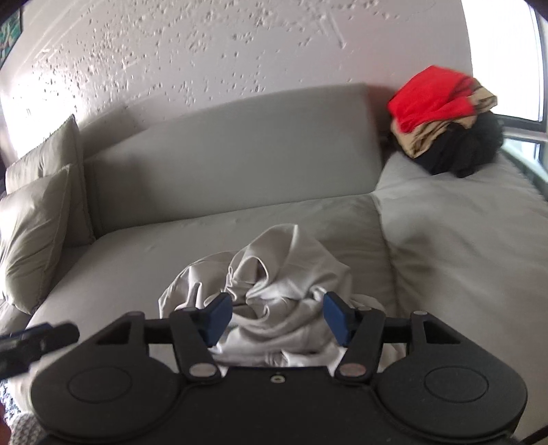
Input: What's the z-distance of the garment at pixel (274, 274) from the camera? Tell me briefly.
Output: The garment at pixel (274, 274) sits 24.8 centimetres from the camera.
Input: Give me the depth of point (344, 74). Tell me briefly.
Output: Relative to the camera, point (344, 74) sits at a depth of 56.4 centimetres.
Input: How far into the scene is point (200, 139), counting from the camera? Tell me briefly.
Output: From the lens, point (200, 139) is about 59.1 centimetres away.
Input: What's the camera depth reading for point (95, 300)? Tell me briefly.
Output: Seen from the camera, point (95, 300) lies at a depth of 39.8 centimetres.
